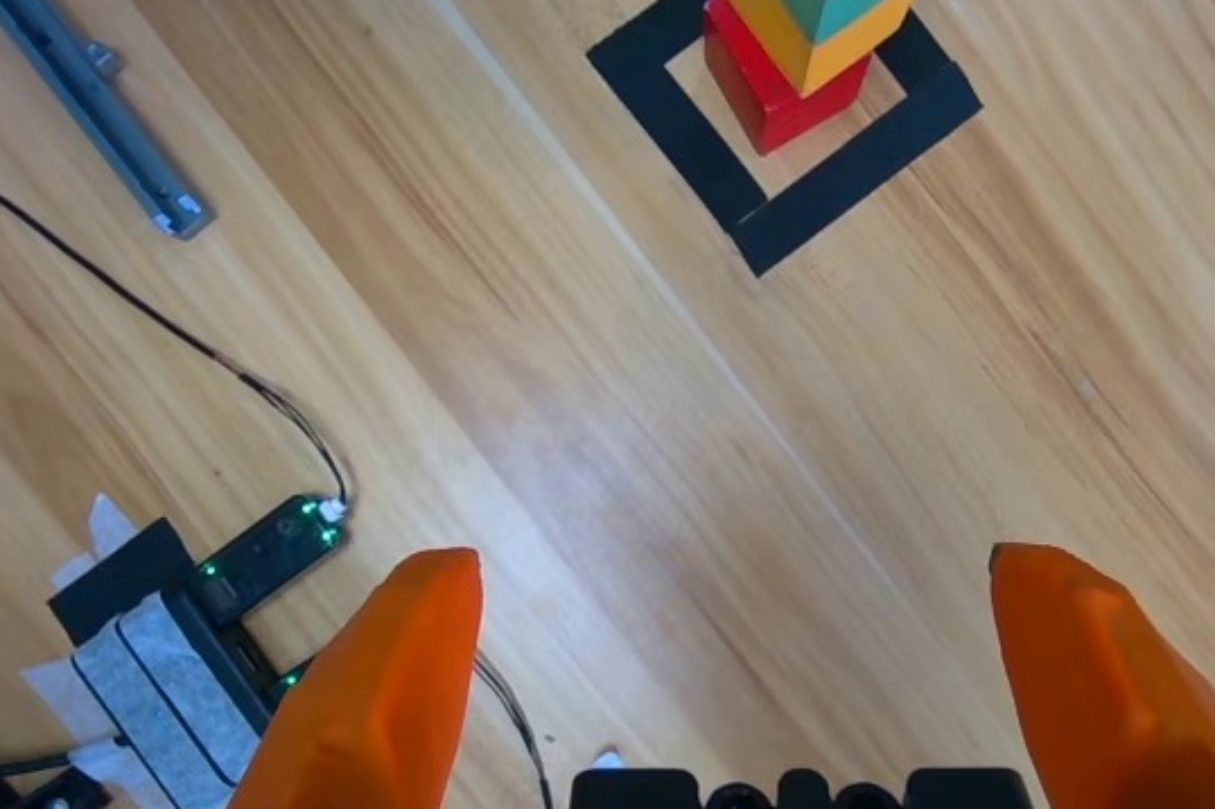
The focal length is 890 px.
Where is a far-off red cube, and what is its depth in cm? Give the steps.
Pixel: (775, 114)
Edge pixels: (707, 59), (837, 113)
Size in the image = sqrt((837 - 707)**2 + (113 - 59)**2) = 141 px
Real size ~ 4.8 cm
Depth = focal length * real size / size in the image = 890 * 4.8 / 141 = 30.3 cm
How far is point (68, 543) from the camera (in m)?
0.327
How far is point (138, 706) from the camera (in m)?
0.312
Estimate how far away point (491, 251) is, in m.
0.321
